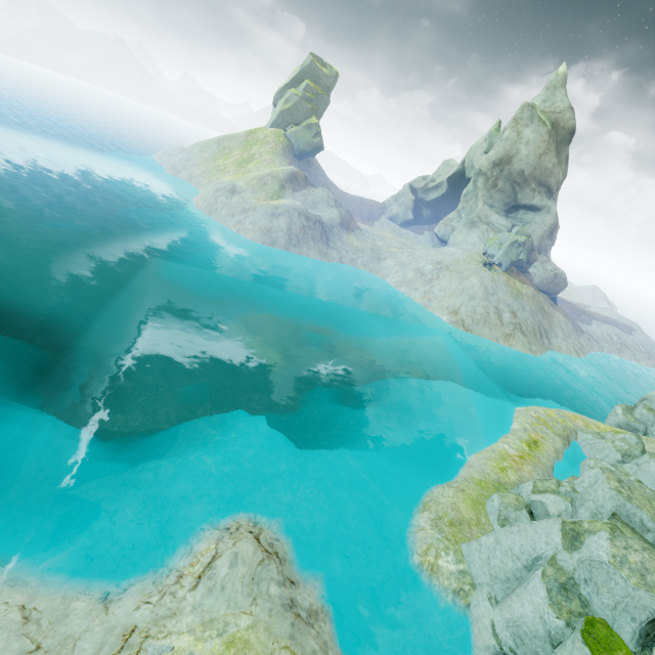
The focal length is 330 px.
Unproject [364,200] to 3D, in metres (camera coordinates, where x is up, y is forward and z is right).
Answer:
(27.53, 70.75, 8.07)

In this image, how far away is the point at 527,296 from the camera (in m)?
42.4

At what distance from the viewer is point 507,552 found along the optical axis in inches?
426

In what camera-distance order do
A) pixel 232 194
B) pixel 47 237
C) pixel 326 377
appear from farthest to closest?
pixel 232 194 > pixel 47 237 > pixel 326 377

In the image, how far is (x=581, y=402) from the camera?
120ft

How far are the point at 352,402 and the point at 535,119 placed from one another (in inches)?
1949

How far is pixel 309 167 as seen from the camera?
6203 cm

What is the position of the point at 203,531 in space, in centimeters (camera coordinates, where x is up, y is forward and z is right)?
(-636, 1020, -387)

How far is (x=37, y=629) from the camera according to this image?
6.93m

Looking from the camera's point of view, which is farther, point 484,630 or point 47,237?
point 47,237

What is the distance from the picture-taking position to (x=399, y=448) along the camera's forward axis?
17500 millimetres

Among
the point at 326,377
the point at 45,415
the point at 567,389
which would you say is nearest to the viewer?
the point at 45,415

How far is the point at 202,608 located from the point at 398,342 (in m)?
29.0

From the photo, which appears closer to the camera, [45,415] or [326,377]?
[45,415]

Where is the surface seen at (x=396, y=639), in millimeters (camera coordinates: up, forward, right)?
(-9449, 9930, 2095)

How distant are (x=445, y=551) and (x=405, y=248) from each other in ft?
169

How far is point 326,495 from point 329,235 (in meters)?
36.6

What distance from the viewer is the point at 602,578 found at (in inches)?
344

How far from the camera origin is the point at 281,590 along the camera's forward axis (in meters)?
9.05

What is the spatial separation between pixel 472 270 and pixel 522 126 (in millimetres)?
24587

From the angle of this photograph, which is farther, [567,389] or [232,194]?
[232,194]

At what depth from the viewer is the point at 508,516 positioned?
1355 centimetres

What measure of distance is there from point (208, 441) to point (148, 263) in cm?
2719
